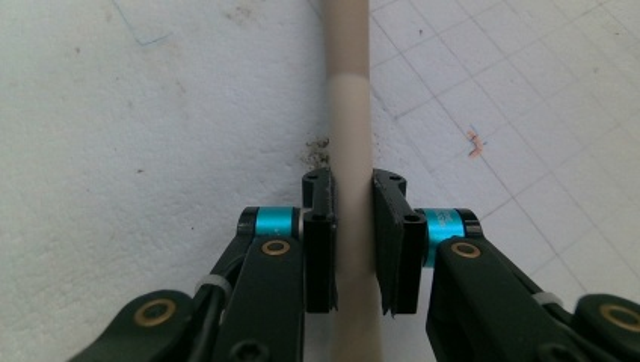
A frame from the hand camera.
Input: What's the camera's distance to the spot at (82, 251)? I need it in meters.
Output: 0.104 meters
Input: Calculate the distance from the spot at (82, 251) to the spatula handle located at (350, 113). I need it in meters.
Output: 0.095 meters
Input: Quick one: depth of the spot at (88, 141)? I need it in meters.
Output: 0.115 meters
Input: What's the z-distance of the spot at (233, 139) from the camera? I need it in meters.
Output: 0.119 meters
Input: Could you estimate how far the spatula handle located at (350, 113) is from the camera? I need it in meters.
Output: 0.096 meters
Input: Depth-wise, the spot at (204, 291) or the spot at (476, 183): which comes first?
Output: The spot at (204, 291)
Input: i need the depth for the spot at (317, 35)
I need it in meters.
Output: 0.135 meters
